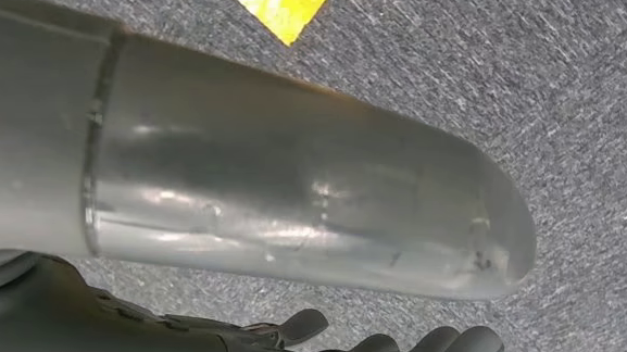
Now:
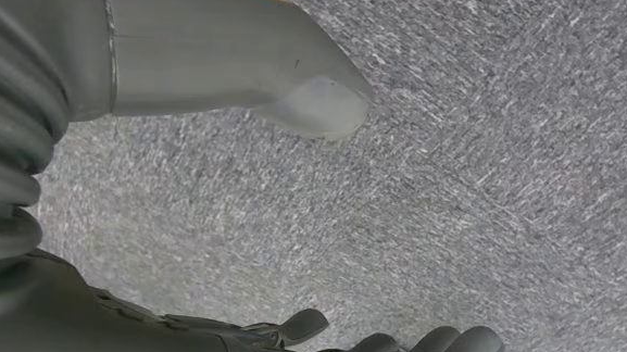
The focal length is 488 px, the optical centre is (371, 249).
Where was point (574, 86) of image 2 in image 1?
[545, 187]
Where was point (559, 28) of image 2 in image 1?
[537, 136]
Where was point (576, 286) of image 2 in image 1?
out of view
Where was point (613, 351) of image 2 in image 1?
out of view
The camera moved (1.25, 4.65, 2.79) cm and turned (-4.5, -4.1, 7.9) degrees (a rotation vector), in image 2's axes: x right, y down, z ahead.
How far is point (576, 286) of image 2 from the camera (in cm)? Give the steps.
Same point in image 1: out of view, so can't triangulate
Depth ≈ 117.2 cm
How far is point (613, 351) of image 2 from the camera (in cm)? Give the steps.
Same point in image 1: out of view, so can't triangulate
Depth ≈ 135.4 cm
